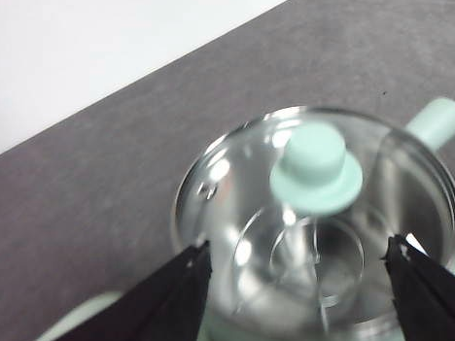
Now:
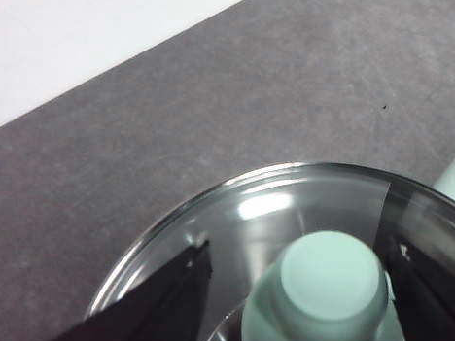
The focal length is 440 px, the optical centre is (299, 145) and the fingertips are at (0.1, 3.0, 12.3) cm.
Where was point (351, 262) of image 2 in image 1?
[328, 142]
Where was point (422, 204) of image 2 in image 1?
[386, 132]
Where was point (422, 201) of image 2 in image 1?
[385, 130]
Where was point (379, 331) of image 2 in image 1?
[343, 171]
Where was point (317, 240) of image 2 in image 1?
[308, 129]
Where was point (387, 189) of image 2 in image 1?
[365, 125]
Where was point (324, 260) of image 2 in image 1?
[314, 141]
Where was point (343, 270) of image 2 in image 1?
[324, 145]
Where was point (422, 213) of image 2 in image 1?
[386, 139]
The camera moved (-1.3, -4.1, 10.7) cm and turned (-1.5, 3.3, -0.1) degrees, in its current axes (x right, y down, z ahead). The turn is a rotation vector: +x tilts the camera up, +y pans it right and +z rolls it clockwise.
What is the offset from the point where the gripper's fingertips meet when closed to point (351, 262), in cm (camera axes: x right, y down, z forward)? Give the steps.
Match in image 1: (328, 142)
Lens distortion: small
Without the rotation = (328, 142) rotated by (1.5, -3.3, 0.1) degrees = (303, 131)
Parallax in y = 131 - 262 = -131 px
Pixels from centre = 131 - 145 = -14 px
Depth = (focal length * move down - pixels from centre * move ahead) / parallax = (440 * (-4.1) - (-14) * 10.7) / (-131) = (-1804 - (-149.8)) / (-131) = -1654.2 / (-131) = 12.6 cm
Right of the camera = (x - centre x) * depth / focal length = (351 - 299) * 12.6 / 440 = 1.5 cm
Down from the camera = (y - centre y) * depth / focal length = (262 - 145) * 12.6 / 440 = 3.4 cm
Offset = (right, down, depth) - fingertips = (1.5, 3.4, 12.6) - (0.1, 3.0, 12.3) = (1.4, 0.4, 0.3) cm
Between the fingers? yes
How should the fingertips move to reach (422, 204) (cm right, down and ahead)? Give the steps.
Match in image 1: (386, 132)
Lens distortion: small
Without the rotation = (386, 132) rotated by (1.5, -3.3, 0.1) degrees = (360, 121)
Parallax in y = 121 - 204 = -83 px
Pixels from centre = 121 - 145 = -24 px
Depth = (focal length * move down - pixels from centre * move ahead) / parallax = (440 * (-4.1) - (-24) * 10.7) / (-83) = (-1804 - (-256.8)) / (-83) = -1547.2 / (-83) = 18.6 cm
Right of the camera = (x - centre x) * depth / focal length = (422 - 299) * 18.6 / 440 = 5.2 cm
Down from the camera = (y - centre y) * depth / focal length = (204 - 145) * 18.6 / 440 = 2.5 cm
Offset = (right, down, depth) - fingertips = (5.2, 2.5, 18.6) - (0.1, 3.0, 12.3) = (5.1, -0.5, 6.3) cm
Between the fingers? no
